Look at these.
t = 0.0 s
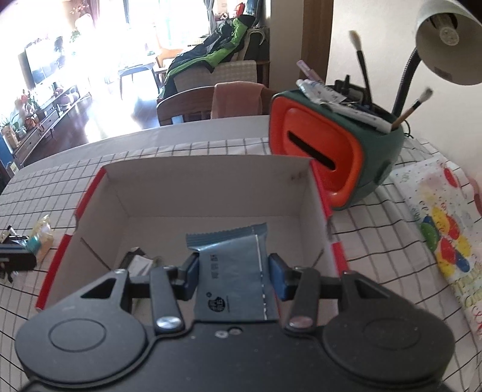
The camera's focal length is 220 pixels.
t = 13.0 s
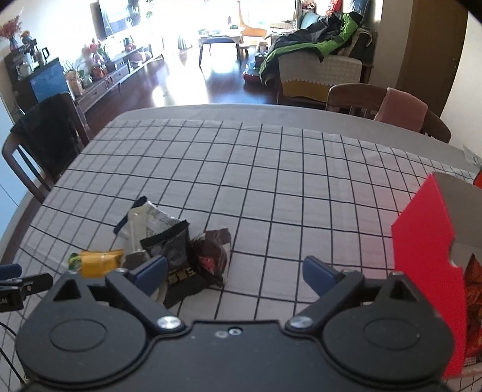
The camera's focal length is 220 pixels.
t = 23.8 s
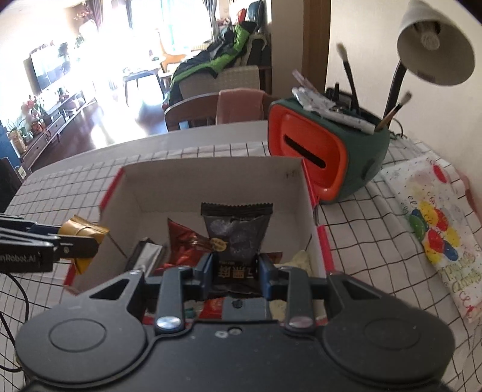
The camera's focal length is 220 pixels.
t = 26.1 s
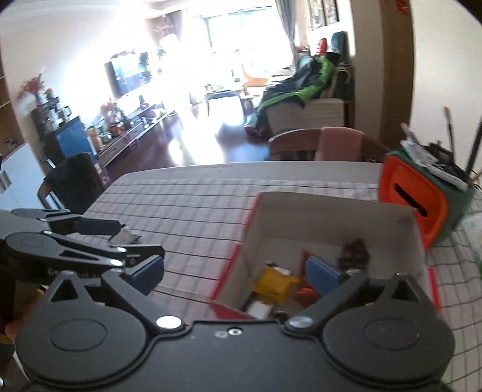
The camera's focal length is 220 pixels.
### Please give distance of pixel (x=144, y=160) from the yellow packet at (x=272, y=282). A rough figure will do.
roughly 288cm

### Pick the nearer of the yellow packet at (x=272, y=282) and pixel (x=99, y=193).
the yellow packet at (x=272, y=282)

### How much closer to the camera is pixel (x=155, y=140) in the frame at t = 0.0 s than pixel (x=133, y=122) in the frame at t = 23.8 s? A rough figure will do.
199cm

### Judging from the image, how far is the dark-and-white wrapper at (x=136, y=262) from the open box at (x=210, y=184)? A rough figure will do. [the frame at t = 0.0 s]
roughly 14cm

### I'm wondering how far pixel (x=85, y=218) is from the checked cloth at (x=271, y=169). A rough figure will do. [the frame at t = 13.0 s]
roughly 29cm

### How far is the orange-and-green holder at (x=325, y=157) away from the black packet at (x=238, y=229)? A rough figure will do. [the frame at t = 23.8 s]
roughly 24cm

